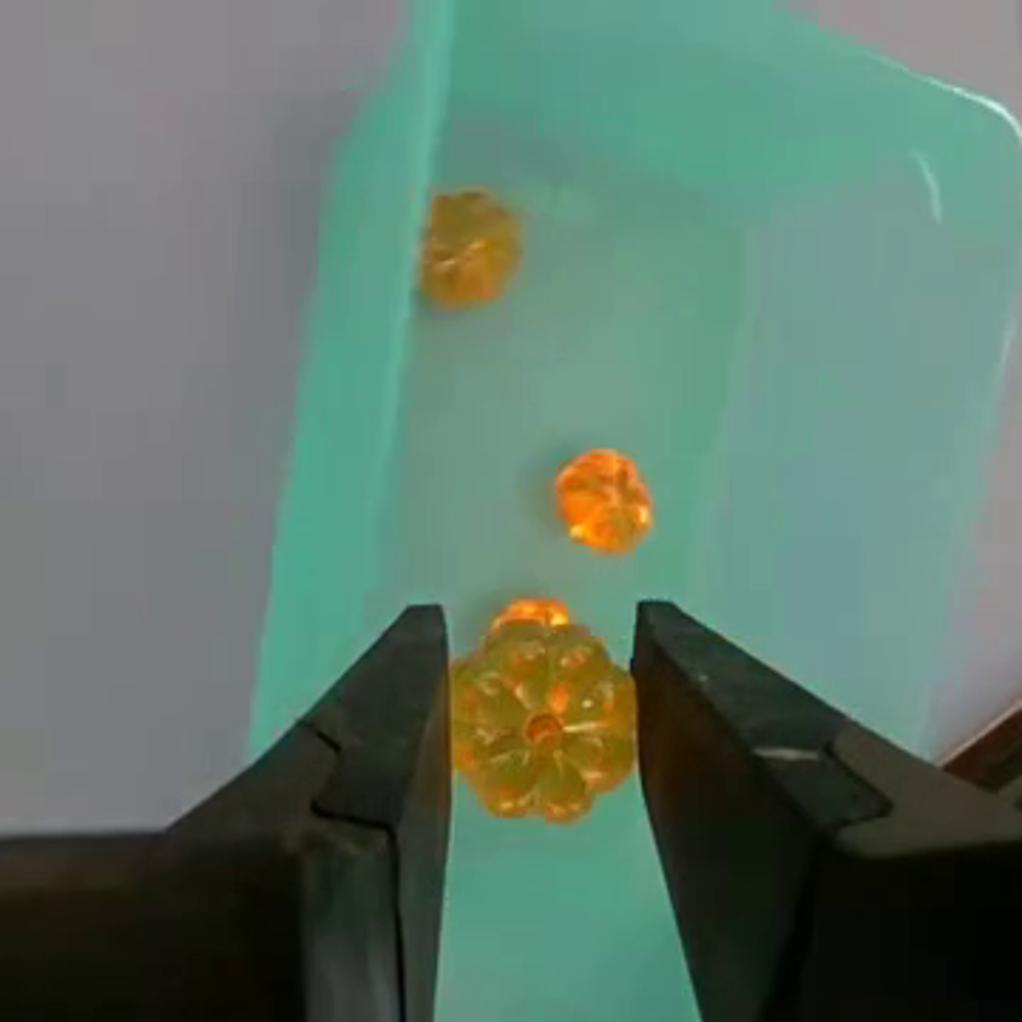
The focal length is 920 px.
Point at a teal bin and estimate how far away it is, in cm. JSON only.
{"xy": [748, 327], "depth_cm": 22.6}
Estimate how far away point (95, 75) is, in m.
0.162
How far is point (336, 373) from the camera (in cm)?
17.5
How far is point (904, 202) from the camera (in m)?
0.190
